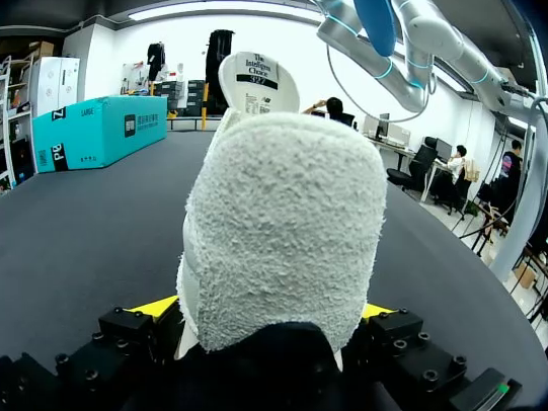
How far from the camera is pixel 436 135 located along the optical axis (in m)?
3.28

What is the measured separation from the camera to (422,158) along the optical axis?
2.54m

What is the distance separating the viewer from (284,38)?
2455 mm

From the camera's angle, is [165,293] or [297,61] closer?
[165,293]

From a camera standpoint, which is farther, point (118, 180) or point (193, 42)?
point (193, 42)

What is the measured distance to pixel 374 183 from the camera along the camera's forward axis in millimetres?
56

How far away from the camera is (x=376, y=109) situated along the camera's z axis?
307.0 centimetres

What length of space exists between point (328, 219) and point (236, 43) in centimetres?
337.8

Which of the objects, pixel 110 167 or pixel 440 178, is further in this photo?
pixel 440 178

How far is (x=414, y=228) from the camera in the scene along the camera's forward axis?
28.4cm

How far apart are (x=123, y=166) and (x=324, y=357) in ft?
1.55

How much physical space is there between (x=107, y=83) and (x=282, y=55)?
277.9cm

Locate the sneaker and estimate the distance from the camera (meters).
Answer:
[285, 246], 0.054 meters

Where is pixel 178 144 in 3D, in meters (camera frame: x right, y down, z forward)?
(-0.288, -0.192, 0.592)

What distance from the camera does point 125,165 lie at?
1.211 feet

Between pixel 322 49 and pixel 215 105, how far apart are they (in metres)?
1.89

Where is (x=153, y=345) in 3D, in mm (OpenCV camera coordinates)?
(-44, 51, 57)

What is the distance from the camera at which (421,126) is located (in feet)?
10.54
